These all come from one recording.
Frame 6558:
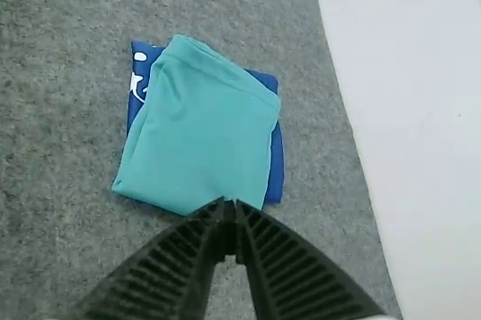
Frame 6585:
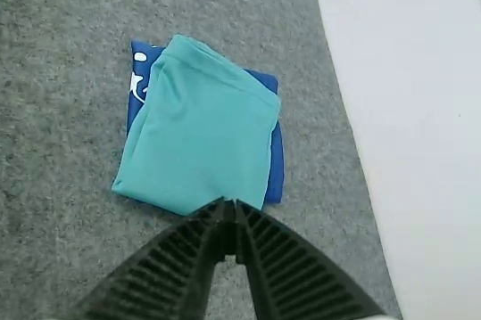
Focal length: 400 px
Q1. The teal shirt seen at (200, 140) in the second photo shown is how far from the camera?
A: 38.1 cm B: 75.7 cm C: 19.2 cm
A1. A

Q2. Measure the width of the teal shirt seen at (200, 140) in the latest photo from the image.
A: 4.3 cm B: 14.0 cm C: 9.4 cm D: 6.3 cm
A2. B

